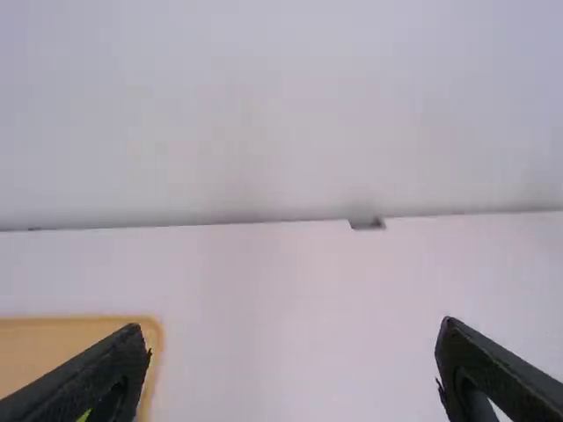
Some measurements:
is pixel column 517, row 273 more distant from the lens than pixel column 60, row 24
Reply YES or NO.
YES
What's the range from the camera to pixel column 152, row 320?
It's 43.9 cm away.
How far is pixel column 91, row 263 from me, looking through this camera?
I'd say 50.7 cm.
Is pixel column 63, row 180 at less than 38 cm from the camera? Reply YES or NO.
NO
